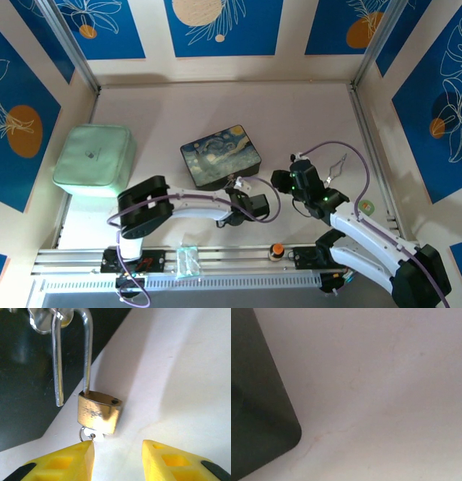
Of pixel (298, 350) and pixel (323, 437), the more remote from the camera is pixel (298, 350).
Pixel (385, 335) lies at roughly 21.5 centimetres from the camera.
From the lens, pixel (428, 421) is about 18.3 centimetres away.
In camera coordinates, pixel (336, 412) has a depth of 20.6 centimetres.
The range from the camera to pixel (363, 385) is 20.6 centimetres.
The estimated depth of pixel (251, 366) from the camera is 18.3 centimetres.
The vector from pixel (251, 366) to pixel (428, 421) has a length of 11.3 centimetres.
